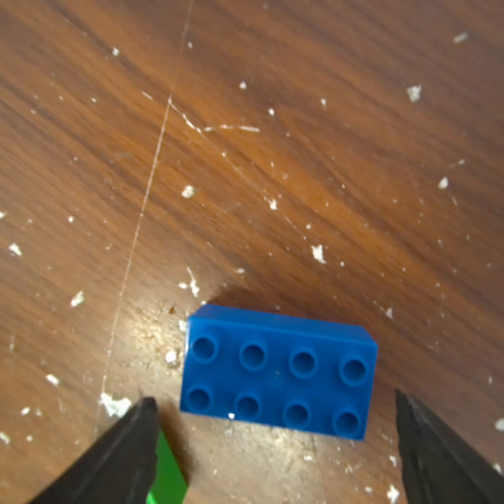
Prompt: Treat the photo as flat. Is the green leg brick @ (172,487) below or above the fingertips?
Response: Below

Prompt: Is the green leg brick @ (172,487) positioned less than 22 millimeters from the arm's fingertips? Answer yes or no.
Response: No

